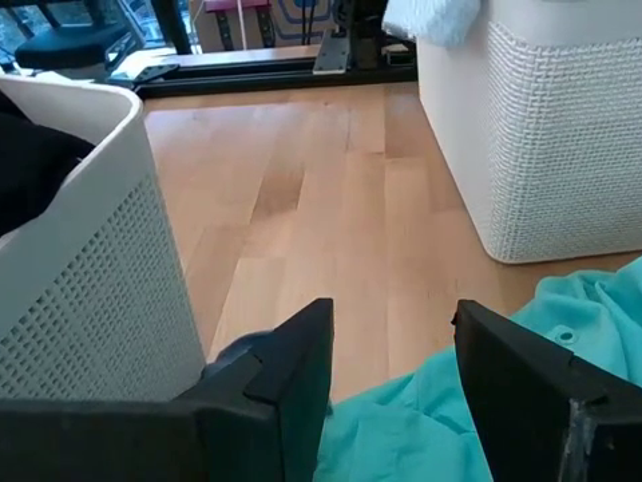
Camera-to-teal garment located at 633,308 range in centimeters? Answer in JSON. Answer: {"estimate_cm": 22.4}
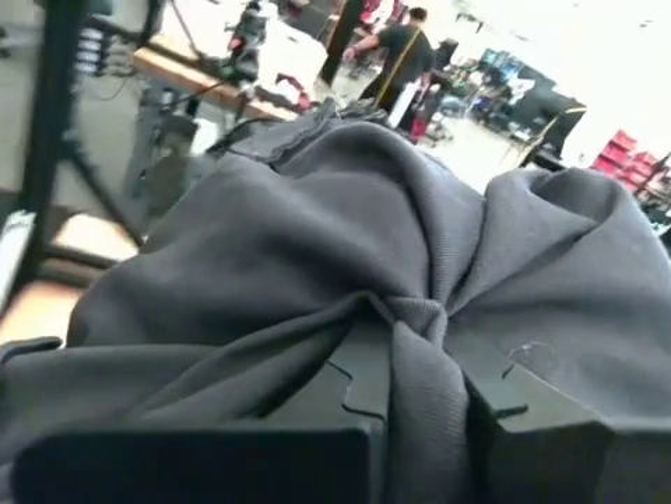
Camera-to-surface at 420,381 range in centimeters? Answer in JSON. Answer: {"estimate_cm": 7.0}
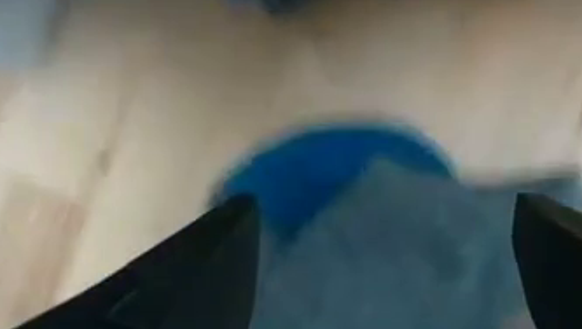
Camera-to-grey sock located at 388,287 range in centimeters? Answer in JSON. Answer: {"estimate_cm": 14.3}
